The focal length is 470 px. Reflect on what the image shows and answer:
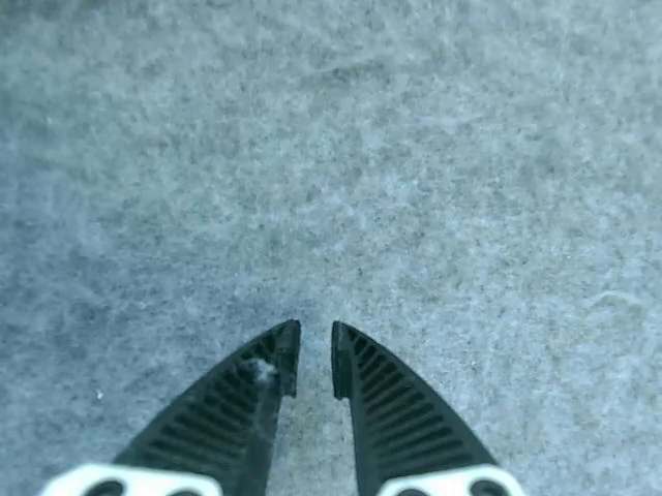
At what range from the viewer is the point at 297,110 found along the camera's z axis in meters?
0.166

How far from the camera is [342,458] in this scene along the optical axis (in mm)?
153

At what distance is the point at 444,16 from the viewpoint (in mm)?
182
